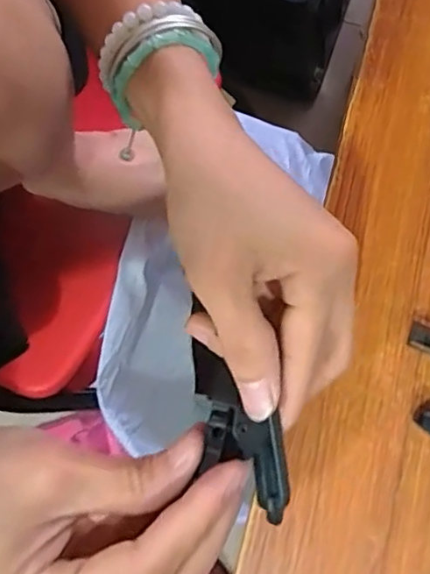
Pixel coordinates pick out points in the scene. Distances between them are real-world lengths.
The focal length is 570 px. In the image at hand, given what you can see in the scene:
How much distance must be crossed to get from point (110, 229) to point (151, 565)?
36.7 cm

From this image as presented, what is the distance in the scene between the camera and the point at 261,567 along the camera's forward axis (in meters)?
0.292

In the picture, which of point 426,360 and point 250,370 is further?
point 426,360

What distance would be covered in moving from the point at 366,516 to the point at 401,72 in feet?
0.737

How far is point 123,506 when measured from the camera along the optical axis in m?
0.224

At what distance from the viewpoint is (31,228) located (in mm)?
547

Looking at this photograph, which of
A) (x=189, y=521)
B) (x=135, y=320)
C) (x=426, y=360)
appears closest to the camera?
(x=189, y=521)

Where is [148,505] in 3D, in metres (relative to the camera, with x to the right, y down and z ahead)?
(-0.021, 0.072, 0.223)

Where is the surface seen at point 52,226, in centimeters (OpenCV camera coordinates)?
(-14.3, -5.8, 54.4)

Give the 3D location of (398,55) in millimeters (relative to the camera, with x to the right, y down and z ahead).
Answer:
(103, -130, 296)

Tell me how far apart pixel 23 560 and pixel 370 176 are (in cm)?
21.8

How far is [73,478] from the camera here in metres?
0.221

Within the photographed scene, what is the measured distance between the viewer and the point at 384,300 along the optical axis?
29.3cm

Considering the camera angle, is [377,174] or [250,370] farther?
[377,174]

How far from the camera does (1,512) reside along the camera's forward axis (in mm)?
211

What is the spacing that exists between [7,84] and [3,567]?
160 millimetres

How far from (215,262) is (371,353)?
119 mm

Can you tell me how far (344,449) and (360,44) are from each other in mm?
791

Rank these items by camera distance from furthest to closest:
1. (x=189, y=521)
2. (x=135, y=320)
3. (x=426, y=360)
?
(x=135, y=320) → (x=426, y=360) → (x=189, y=521)

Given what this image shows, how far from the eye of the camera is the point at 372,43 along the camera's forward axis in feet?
0.984

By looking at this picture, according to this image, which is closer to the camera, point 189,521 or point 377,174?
point 189,521

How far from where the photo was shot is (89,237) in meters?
0.539

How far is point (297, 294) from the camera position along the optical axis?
21.2 centimetres
